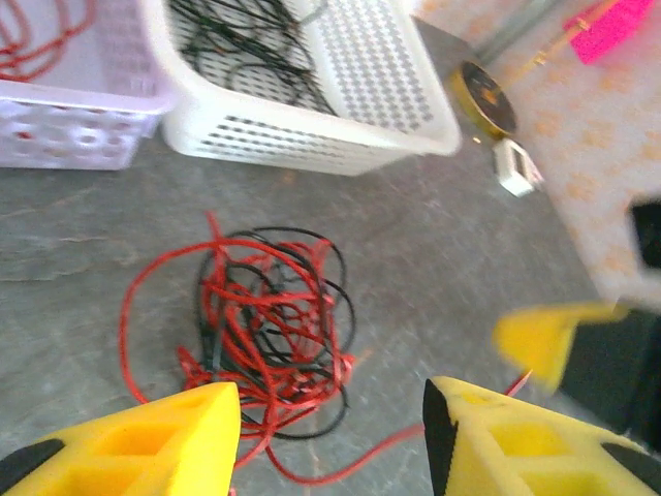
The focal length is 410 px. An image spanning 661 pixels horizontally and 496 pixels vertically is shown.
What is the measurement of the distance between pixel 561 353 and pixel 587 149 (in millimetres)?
678

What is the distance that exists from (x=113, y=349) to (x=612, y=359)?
257 mm

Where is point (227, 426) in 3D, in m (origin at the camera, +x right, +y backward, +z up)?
(-0.021, -0.086, -0.038)

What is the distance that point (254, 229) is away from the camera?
32.2 centimetres

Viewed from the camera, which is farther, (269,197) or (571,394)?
(269,197)

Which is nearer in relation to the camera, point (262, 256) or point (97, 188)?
point (97, 188)

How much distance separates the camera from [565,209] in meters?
0.750

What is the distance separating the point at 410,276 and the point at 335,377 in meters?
0.208

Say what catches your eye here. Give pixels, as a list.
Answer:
- cables (271, 329)

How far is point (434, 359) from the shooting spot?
37.9cm

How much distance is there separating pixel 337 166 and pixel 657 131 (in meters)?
0.595

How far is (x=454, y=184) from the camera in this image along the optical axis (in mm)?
538

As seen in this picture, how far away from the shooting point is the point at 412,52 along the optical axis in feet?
1.287

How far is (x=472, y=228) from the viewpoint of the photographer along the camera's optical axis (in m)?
0.516

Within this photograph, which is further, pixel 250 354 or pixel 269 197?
pixel 269 197

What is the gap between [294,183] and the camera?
0.369m

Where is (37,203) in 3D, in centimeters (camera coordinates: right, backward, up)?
(-17.2, -24.0, 2.7)

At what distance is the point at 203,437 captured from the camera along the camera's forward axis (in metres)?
0.072
